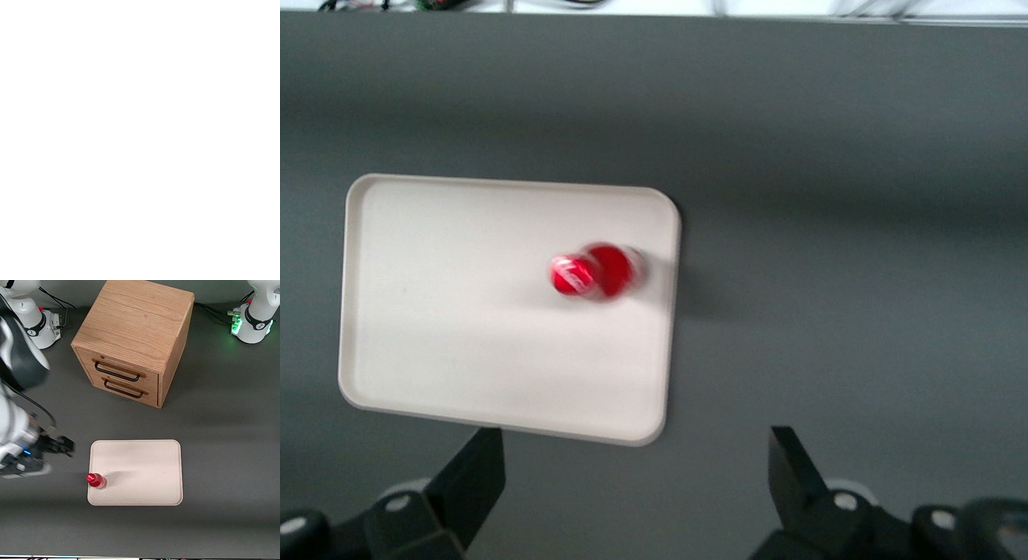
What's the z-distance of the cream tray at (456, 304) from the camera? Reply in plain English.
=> The distance between the lens and the cream tray at (456, 304) is 50.5 cm.
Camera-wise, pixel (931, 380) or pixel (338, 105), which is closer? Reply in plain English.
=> For pixel (931, 380) versus pixel (338, 105), closer to the camera is pixel (931, 380).
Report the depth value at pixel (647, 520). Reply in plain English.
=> The range from the camera to pixel (647, 520) is 48.5 cm.
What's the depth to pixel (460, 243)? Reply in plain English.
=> Pixel (460, 243) appears at a camera distance of 50.2 cm.
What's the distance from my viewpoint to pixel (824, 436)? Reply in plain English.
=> The depth at pixel (824, 436) is 46.2 cm.
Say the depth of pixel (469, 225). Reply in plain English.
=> Pixel (469, 225) lies at roughly 50.1 cm from the camera.
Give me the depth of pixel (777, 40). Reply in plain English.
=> Measured from the camera, pixel (777, 40) is 45.9 cm away.
